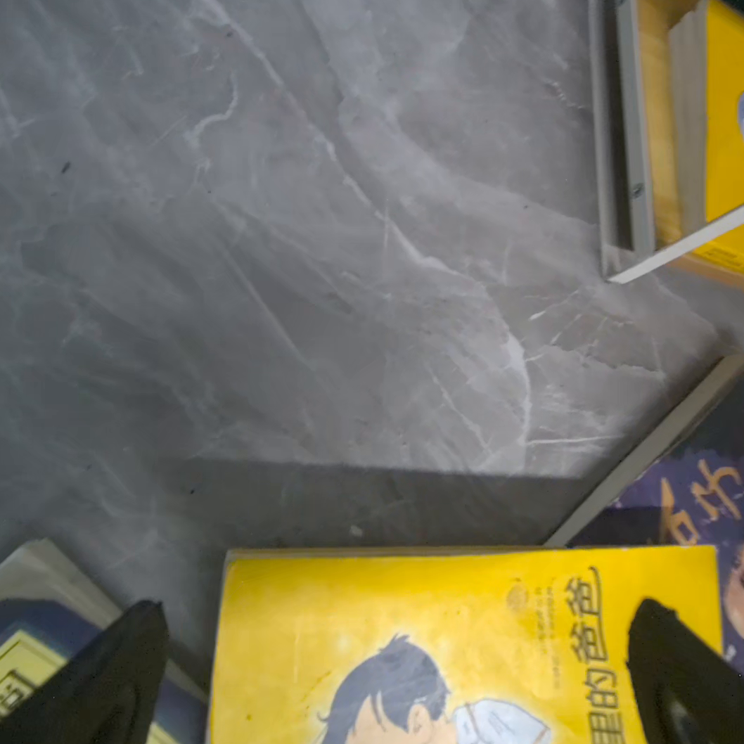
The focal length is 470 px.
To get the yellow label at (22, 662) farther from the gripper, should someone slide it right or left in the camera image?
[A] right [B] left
B

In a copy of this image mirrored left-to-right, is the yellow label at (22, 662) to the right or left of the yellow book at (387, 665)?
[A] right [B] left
A

